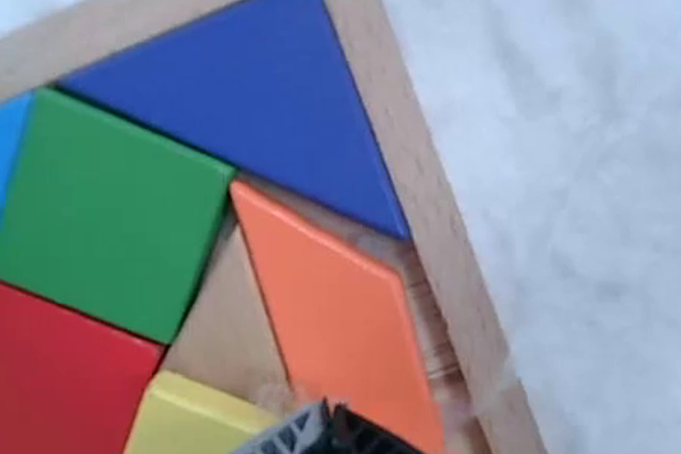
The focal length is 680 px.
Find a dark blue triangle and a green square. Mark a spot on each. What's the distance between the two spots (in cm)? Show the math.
Dark blue triangle: at (257, 91), depth ≈ 12.2 cm
Green square: at (114, 213), depth ≈ 12.4 cm
Offset in the image plane ≈ 3.4 cm
Depth offset = 12.4 - 12.2 = 0.2 cm
Straight-line distance = √(offset in the image plane² + depth offset²) = √(3.4² + 0.2²) = 3.4 cm
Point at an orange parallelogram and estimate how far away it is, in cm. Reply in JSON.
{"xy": [342, 327], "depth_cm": 13.0}
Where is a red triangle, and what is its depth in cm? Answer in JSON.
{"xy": [8, 397], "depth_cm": 13.3}
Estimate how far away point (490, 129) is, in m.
0.128
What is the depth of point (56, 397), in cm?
13.3
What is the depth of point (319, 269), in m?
0.128
